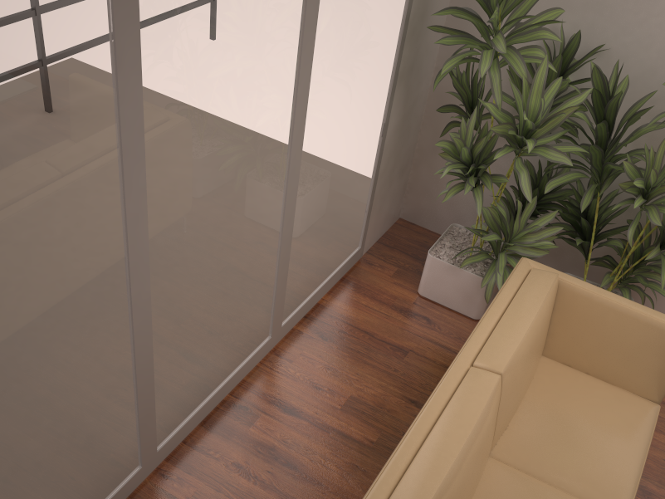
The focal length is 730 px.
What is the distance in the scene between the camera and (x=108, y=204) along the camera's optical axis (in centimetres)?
222

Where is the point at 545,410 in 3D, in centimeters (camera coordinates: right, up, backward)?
(96, -73, -327)

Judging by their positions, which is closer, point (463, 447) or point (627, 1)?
point (463, 447)

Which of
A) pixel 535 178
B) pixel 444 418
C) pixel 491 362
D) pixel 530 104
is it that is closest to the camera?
pixel 444 418

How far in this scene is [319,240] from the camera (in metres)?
3.91

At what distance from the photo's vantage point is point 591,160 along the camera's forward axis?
3673mm

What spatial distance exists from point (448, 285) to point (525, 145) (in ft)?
3.40

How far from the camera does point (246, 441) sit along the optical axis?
11.2 ft

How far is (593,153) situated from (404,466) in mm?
1943

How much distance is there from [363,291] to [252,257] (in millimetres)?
1304

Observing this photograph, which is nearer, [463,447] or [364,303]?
[463,447]

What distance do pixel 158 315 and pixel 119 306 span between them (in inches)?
10.3

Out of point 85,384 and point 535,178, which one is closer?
point 85,384

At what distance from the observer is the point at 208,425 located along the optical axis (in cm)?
346

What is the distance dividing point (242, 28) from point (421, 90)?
2130 millimetres

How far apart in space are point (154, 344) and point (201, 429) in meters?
0.82

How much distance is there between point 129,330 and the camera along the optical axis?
260 cm

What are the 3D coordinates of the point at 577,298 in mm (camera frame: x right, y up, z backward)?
(1140, -229, -3419)

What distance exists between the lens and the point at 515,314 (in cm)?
313

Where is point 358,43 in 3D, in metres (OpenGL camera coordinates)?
(0.12, 0.92, -3.38)

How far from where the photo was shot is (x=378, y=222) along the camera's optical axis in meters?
4.76

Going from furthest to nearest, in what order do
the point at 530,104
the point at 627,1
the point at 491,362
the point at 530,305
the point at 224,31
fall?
the point at 627,1
the point at 530,104
the point at 530,305
the point at 491,362
the point at 224,31

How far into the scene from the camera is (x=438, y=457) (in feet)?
8.02
